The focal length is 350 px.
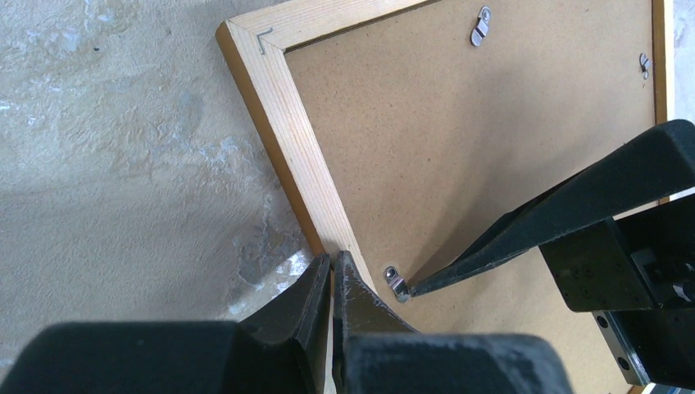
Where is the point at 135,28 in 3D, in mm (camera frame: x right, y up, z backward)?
(-74, 58, -118)

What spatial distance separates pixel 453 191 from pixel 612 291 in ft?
0.280

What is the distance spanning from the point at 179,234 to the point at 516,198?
0.635 feet

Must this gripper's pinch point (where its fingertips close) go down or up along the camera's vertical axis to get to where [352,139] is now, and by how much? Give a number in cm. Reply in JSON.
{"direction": "up", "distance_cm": 5.2}

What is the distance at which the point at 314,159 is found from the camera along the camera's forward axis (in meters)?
0.142

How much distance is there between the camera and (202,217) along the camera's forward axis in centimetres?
13.8

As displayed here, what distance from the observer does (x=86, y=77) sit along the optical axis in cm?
11.3

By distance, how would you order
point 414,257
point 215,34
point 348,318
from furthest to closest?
point 414,257 → point 215,34 → point 348,318

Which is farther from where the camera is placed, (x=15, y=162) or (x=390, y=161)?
(x=390, y=161)

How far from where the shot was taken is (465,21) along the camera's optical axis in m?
0.186

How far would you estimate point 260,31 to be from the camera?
0.128 metres

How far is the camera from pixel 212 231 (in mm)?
140

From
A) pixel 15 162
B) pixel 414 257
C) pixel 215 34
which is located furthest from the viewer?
pixel 414 257

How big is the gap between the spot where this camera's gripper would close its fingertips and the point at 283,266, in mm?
26

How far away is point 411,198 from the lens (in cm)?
18.0

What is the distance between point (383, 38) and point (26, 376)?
0.543 ft

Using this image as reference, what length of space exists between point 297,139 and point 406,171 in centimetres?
6.3

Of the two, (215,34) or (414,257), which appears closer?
(215,34)

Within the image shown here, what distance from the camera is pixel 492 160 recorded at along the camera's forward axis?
0.209 meters

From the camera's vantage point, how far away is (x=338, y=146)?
0.514ft

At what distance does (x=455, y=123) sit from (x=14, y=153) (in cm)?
18.2

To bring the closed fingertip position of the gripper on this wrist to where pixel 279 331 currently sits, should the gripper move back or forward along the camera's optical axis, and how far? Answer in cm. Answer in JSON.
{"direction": "back", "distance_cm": 7.7}

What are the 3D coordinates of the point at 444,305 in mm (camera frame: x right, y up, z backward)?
(52, -60, -200)

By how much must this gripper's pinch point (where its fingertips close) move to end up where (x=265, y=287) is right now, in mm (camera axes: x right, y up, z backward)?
(-31, -13, -7)

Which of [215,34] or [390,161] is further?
[390,161]

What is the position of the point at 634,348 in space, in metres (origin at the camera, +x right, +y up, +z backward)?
(0.134, -0.070, -0.166)

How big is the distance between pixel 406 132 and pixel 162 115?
10.7 cm
